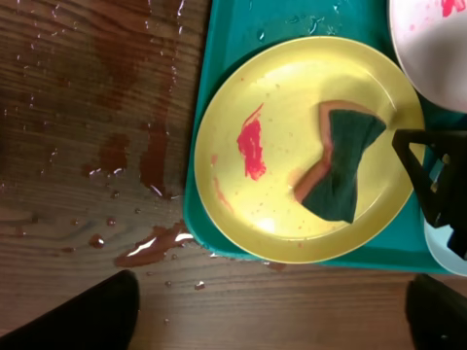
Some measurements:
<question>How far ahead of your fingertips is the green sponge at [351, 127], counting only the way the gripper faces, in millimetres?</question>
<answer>roughly 153mm</answer>
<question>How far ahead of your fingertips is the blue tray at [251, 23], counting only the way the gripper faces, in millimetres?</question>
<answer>roughly 174mm</answer>
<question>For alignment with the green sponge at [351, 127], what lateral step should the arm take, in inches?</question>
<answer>right: 2in</answer>
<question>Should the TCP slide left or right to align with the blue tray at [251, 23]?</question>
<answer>left</answer>
